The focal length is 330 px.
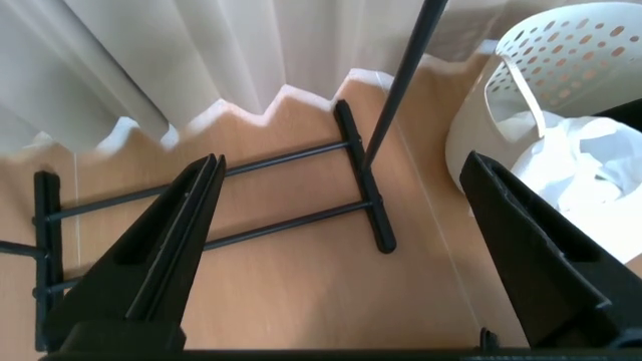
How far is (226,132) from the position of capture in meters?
0.859

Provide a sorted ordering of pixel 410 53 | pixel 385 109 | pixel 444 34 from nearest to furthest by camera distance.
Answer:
1. pixel 410 53
2. pixel 385 109
3. pixel 444 34

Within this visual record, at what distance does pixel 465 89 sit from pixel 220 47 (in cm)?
66.8

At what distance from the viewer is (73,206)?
78.3cm

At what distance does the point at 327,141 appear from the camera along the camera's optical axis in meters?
0.855

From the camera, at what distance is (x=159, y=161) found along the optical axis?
82.5cm

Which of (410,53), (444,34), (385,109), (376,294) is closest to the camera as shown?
(410,53)

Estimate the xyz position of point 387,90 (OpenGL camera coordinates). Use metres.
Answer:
(0.191, 0.252, -0.915)

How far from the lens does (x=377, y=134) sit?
2.027ft

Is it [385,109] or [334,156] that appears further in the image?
[334,156]

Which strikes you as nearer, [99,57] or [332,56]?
[99,57]

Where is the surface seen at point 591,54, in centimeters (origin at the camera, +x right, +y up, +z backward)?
(57.3, 26.6, -68.7)

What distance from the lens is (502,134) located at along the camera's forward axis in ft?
1.766

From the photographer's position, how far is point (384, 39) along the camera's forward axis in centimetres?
80.1

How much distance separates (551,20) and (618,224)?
1.356 ft

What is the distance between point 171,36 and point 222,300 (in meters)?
0.543

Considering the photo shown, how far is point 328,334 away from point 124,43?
67.3cm

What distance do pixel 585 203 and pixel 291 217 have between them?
55.0 cm

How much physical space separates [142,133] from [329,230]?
542 mm

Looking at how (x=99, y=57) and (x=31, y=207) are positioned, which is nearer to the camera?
(x=99, y=57)

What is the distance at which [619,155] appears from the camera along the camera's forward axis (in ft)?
1.642

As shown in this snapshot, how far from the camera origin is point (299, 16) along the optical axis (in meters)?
0.671

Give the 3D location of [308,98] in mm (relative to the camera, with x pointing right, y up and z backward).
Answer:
(-29, 224, -894)
